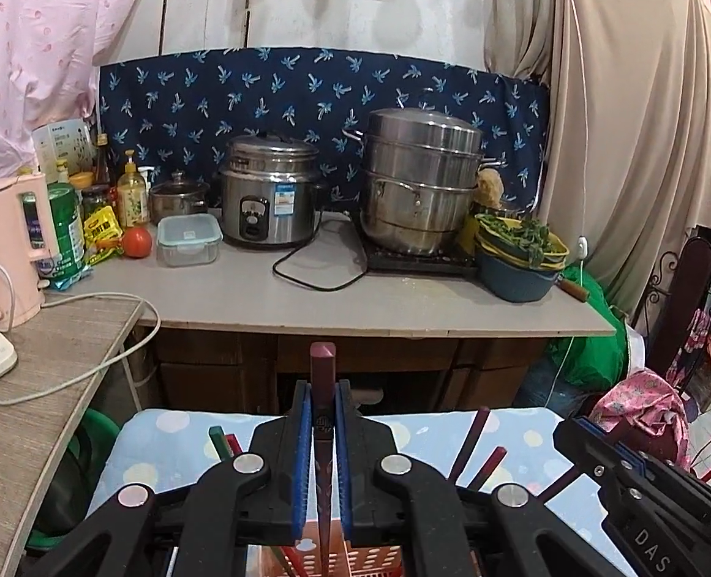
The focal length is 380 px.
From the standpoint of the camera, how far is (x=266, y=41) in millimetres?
979

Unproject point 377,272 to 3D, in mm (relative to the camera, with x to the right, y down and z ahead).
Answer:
(52, -37, 877)

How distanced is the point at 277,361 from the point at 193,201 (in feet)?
1.69

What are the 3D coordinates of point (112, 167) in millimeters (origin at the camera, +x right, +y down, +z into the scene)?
(-686, -352, 872)

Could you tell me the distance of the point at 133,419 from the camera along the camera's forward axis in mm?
447

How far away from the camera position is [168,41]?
91.1 cm

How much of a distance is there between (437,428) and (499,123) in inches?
38.41

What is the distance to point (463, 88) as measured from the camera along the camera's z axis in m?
1.03

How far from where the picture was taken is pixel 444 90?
1.03 metres

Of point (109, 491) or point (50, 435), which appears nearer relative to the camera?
point (50, 435)

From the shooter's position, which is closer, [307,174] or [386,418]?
[386,418]

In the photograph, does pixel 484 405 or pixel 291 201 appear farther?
pixel 484 405

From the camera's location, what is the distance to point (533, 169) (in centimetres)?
107.2

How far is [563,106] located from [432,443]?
41.64 inches

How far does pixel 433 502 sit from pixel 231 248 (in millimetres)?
904

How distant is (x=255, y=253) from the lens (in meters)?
0.88

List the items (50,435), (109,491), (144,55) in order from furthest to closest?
(144,55) > (109,491) > (50,435)

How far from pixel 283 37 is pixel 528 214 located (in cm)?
96.1

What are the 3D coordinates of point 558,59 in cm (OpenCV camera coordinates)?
(66.1, -72.0, 90.2)

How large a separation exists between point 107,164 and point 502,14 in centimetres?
134.3

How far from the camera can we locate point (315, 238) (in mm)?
1012

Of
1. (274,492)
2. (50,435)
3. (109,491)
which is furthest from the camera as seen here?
(109,491)

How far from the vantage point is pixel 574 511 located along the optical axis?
374 millimetres
